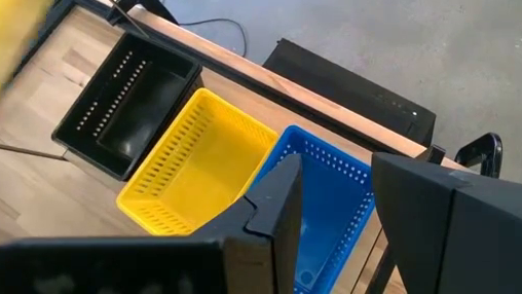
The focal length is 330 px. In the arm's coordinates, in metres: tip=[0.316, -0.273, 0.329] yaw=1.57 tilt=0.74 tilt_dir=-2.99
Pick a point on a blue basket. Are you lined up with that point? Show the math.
Blue basket: pixel (338, 200)
Spot straight below the gripper: (350, 218)
Offset right in the picture ~ -0.014 m
Offset up in the picture ~ 0.021 m
Picture right, in the arm's axes = (cos(yaw), sin(yaw)) = (cos(1.57), sin(1.57)) = (0.001, 1.000)
Picture up, in the arm's axes = (-sin(yaw), cos(yaw)) = (-1.000, 0.001)
Move = offset right * picture right + offset up * picture up = -0.014 * (0.001, 1.000) + 0.021 * (-1.000, 0.001) = (-0.021, -0.014) m
Target = tip + move = (0.316, -0.273) + (-0.021, -0.014) = (0.295, -0.287) m
Distance to move = sqrt((-0.021)**2 + (-0.014)**2) = 0.025 m
Lined up (within 0.02 m)? 0.025 >= 0.02, so no
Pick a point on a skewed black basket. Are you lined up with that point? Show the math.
Skewed black basket: pixel (142, 86)
Spot straight below the gripper: (350, 218)
Offset right in the picture ~ -0.275 m
Offset up in the picture ~ 0.171 m
Picture right, in the arm's axes = (cos(yaw), sin(yaw)) = (cos(1.57), sin(1.57)) = (0.001, 1.000)
Picture up, in the arm's axes = (-sin(yaw), cos(yaw)) = (-1.000, 0.001)
Move = offset right * picture right + offset up * picture up = -0.275 * (0.001, 1.000) + 0.171 * (-1.000, 0.001) = (-0.171, -0.275) m
Target = tip + move = (0.316, -0.273) + (-0.171, -0.275) = (0.145, -0.548) m
Distance to move = sqrt((-0.171)**2 + (-0.275)**2) = 0.324 m
Lined up (within 0.02 m)? 0.324 >= 0.02, so no
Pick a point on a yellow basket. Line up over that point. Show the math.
Yellow basket: pixel (194, 175)
Spot straight below the gripper: (350, 218)
Offset right in the picture ~ -0.194 m
Offset up in the picture ~ 0.053 m
Picture right, in the arm's axes = (cos(yaw), sin(yaw)) = (cos(1.57), sin(1.57)) = (0.001, 1.000)
Picture up, in the arm's axes = (-sin(yaw), cos(yaw)) = (-1.000, 0.001)
Move = offset right * picture right + offset up * picture up = -0.194 * (0.001, 1.000) + 0.053 * (-1.000, 0.001) = (-0.053, -0.194) m
Target = tip + move = (0.316, -0.273) + (-0.053, -0.194) = (0.263, -0.467) m
Distance to move = sqrt((-0.053)**2 + (-0.194)**2) = 0.201 m
Lined up before moving (within 0.02 m)? 0.201 >= 0.02, so no
